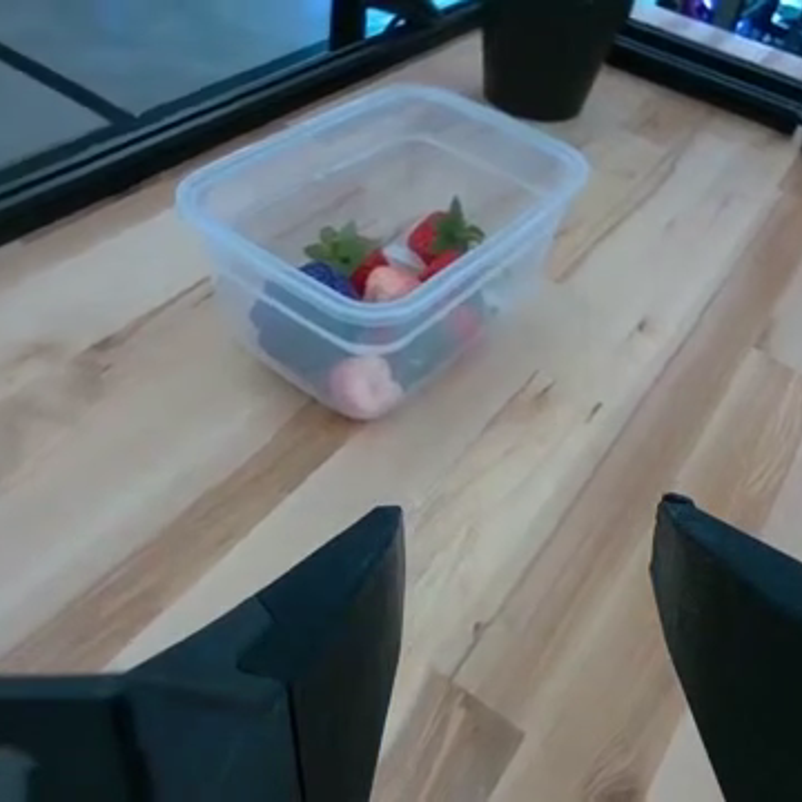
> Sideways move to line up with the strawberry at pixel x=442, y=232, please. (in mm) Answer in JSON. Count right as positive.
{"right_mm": -19}
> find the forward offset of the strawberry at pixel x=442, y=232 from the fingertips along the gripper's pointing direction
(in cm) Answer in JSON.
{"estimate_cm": 30.9}
